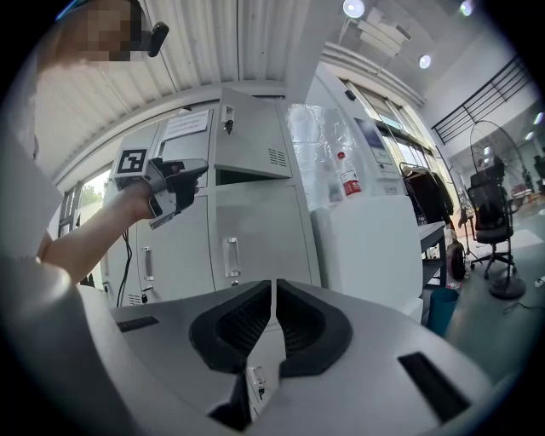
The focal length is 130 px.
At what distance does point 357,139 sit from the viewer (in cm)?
109.4

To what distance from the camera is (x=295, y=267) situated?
1.201 feet

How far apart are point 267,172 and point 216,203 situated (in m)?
0.187

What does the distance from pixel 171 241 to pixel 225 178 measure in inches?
10.53

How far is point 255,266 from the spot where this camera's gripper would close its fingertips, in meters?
0.265

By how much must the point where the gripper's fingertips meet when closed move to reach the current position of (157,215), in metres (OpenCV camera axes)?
(-0.206, -0.058, 0.081)

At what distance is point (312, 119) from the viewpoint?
0.604 metres

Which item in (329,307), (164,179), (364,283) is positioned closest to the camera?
(329,307)

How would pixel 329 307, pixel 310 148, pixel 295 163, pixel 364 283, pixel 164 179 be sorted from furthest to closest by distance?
pixel 310 148, pixel 295 163, pixel 364 283, pixel 164 179, pixel 329 307

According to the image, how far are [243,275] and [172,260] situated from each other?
0.232 metres

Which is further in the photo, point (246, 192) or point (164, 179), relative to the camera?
point (246, 192)

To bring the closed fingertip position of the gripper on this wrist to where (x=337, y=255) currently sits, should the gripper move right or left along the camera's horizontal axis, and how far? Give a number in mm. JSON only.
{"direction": "right", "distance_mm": 186}

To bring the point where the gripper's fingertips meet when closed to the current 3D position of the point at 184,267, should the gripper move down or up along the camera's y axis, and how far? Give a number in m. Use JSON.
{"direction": "down", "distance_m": 0.099}

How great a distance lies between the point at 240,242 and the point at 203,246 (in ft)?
0.377

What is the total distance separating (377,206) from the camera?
1.259ft

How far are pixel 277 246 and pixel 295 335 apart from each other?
0.297m

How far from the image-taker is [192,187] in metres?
0.271

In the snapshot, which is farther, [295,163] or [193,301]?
[295,163]

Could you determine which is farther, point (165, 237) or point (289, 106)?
point (289, 106)

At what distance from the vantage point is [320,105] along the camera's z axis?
1163 millimetres

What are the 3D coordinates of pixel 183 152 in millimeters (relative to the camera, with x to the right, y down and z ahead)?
(-346, -248, 403)

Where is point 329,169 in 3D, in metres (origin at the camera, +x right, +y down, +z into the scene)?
(0.268, -0.231, 0.563)

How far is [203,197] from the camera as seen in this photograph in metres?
0.379

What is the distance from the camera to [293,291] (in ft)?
0.270

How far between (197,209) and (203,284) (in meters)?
0.231

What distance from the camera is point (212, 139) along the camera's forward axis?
0.427 m

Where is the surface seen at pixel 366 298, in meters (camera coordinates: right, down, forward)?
(0.292, 0.255, 0.313)
